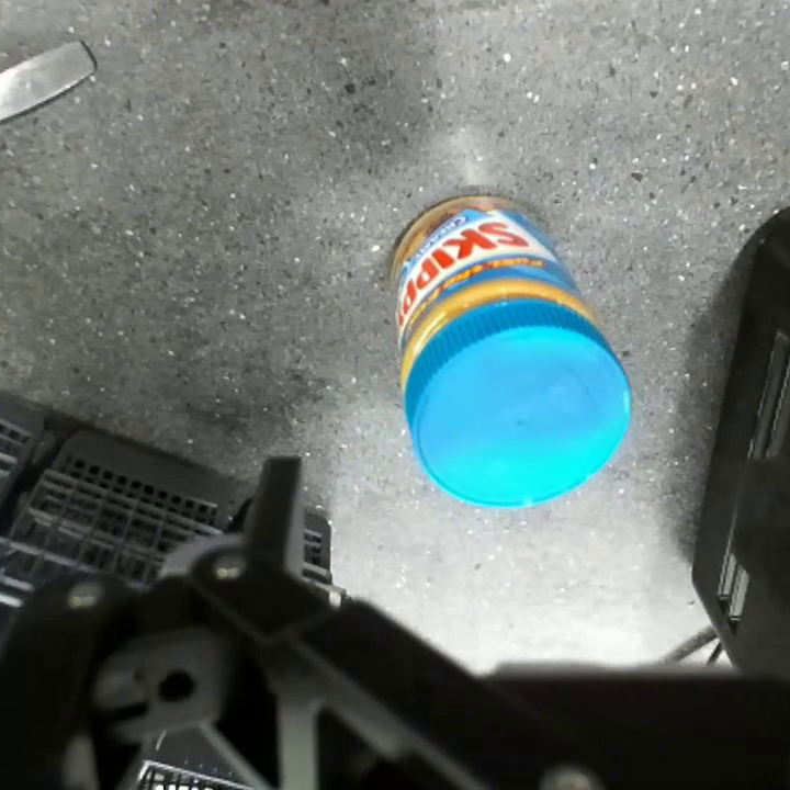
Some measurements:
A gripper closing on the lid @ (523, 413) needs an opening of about 2.7 in.
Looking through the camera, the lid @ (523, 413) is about 10.0 in away.
